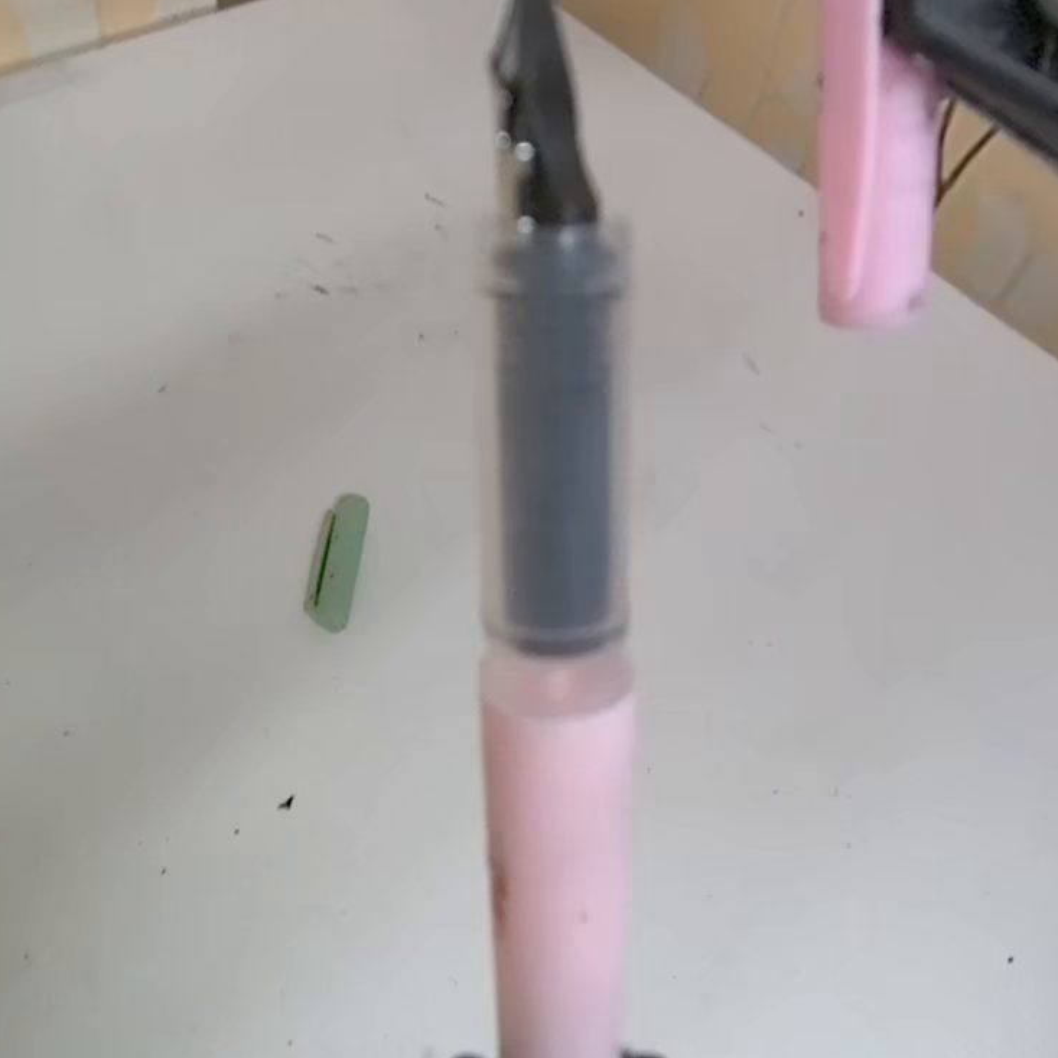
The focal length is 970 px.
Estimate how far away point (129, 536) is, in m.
0.377
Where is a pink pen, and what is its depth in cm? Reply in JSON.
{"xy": [557, 611], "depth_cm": 7.1}
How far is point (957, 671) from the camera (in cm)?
42.8
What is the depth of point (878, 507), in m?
0.474
